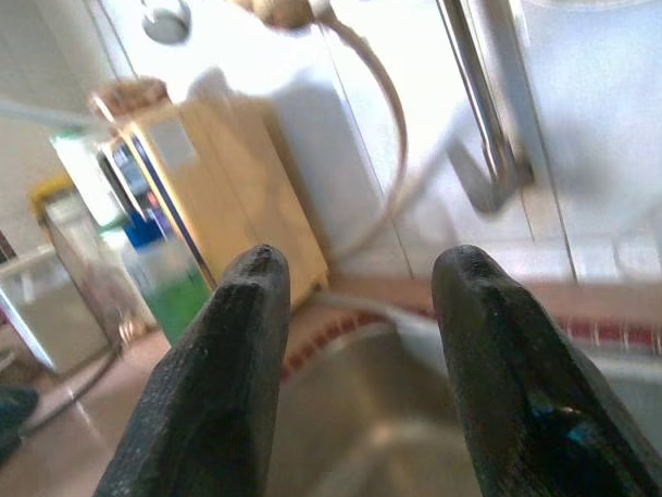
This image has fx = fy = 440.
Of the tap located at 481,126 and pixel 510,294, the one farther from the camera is the tap located at 481,126.
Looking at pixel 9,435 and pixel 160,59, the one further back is pixel 160,59.
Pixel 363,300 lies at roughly 0.53 metres from the camera.
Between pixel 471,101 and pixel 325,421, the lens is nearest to pixel 471,101.
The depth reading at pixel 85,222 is 0.80 metres.
